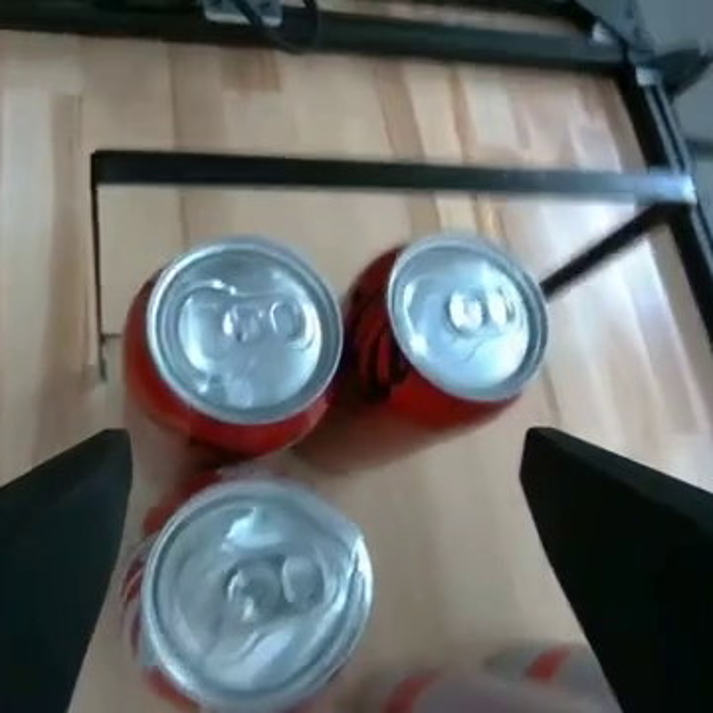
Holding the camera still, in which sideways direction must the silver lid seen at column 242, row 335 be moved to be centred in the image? Right.
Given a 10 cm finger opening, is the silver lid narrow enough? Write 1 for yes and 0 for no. 1
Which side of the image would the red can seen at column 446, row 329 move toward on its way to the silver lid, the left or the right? Left.
